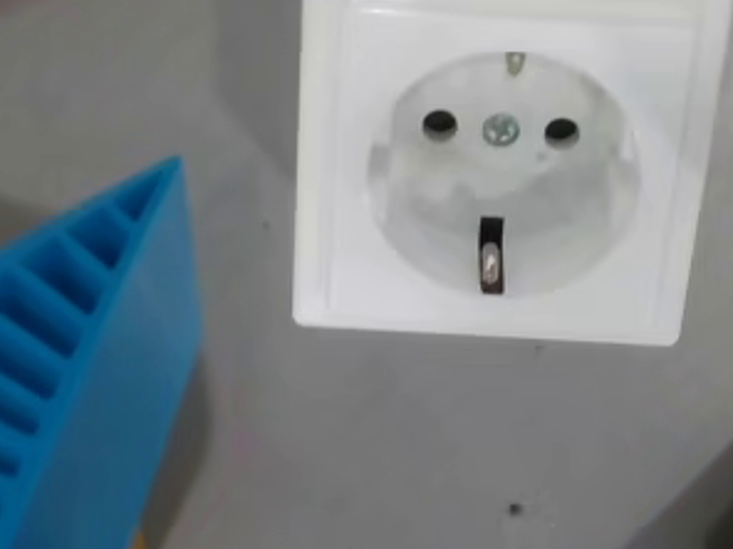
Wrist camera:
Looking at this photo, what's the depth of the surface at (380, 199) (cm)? 22.2 cm
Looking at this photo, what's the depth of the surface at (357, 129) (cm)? 21.6 cm
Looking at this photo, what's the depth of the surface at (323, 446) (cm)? 30.4 cm
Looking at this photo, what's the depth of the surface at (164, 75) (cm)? 26.5 cm
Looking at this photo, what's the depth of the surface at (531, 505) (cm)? 30.9 cm
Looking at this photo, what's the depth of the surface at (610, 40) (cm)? 20.8 cm
